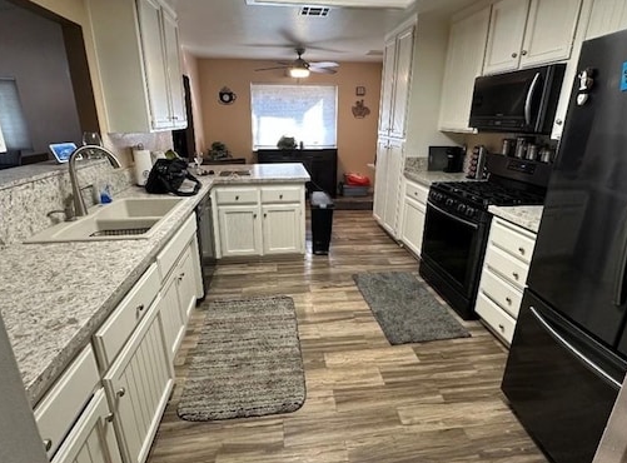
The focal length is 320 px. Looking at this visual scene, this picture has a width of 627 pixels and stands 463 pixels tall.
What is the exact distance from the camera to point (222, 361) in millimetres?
2021

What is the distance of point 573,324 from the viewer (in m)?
1.29

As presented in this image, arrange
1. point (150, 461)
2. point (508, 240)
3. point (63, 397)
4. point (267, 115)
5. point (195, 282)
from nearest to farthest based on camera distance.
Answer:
1. point (63, 397)
2. point (150, 461)
3. point (508, 240)
4. point (195, 282)
5. point (267, 115)

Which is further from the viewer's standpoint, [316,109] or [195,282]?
[316,109]

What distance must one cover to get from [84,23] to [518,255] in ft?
10.2

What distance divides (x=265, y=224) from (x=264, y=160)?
113 inches

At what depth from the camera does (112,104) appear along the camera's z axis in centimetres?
225

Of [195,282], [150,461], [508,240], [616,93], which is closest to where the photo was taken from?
[616,93]

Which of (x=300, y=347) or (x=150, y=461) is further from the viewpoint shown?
(x=300, y=347)

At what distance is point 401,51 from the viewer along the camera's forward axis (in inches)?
130

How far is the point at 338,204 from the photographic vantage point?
17.7ft

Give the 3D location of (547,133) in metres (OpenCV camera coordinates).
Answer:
(1.52, -0.64, 2.05)

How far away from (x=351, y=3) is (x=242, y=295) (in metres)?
2.69

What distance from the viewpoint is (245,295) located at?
275 cm

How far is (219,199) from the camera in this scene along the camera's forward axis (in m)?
2.98

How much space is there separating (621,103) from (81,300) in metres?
1.84

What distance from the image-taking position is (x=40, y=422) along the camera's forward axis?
0.73m

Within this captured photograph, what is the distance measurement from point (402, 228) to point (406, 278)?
28.8 inches

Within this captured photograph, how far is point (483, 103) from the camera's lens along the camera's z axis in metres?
2.47

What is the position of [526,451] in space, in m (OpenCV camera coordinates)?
(0.98, 1.01, 1.54)

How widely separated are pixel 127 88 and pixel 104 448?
7.14 feet

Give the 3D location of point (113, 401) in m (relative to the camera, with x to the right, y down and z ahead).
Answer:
(-0.65, 0.55, 1.07)

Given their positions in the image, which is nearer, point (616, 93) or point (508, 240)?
point (616, 93)
